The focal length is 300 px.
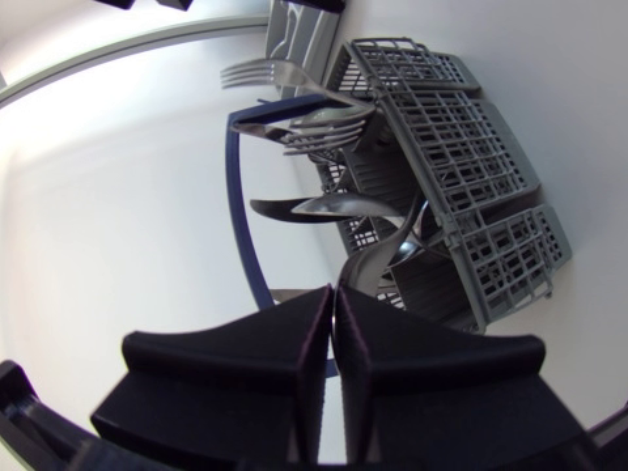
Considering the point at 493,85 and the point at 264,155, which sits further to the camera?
the point at 264,155

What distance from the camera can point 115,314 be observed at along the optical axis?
2.139 ft

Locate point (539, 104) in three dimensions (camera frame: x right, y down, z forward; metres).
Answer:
(0.166, -0.095, 0.156)

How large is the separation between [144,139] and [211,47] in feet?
1.772

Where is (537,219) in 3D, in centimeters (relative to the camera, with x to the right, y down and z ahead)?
(13.8, -0.8, 14.6)

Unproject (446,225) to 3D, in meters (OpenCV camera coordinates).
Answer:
(0.065, -0.004, 0.136)

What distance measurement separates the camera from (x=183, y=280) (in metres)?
0.724

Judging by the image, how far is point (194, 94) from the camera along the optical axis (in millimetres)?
936

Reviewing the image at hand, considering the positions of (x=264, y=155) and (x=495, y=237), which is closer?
(x=495, y=237)

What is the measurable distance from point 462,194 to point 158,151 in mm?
935

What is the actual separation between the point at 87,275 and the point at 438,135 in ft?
2.975

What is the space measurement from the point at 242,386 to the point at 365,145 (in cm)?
21.4

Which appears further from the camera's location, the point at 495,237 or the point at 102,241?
the point at 102,241

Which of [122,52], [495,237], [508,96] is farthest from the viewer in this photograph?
[122,52]

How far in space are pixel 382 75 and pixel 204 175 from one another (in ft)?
2.512

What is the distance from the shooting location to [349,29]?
372 mm

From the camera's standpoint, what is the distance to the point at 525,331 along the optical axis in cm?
21.8

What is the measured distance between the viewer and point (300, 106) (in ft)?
0.771

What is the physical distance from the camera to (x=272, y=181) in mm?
866

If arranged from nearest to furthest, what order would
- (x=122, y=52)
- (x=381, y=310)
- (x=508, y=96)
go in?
(x=381, y=310) < (x=508, y=96) < (x=122, y=52)

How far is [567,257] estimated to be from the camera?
15.3 cm

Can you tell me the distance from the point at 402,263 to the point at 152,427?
7.76 inches

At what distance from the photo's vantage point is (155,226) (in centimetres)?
75.6
